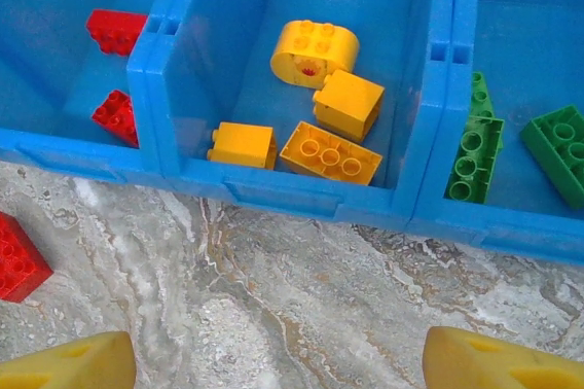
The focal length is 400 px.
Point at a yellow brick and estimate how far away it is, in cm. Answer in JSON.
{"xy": [348, 104], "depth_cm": 27.9}
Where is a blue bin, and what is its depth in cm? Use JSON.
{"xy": [527, 26], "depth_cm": 32.0}
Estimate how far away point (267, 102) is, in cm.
32.5
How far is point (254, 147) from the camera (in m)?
0.276
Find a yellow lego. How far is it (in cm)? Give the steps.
Pixel: (313, 49)
Endpoints: (277, 45), (353, 64)
Size in the image = sqrt((353 - 277)^2 + (64 - 45)^2) = 78 px
Actual size: about 5.8 cm
Depth = focal length * actual size / size in the image = 400 * 5.8 / 78 = 29.7 cm
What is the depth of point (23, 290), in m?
0.284
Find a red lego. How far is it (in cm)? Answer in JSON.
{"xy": [13, 268], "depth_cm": 27.7}
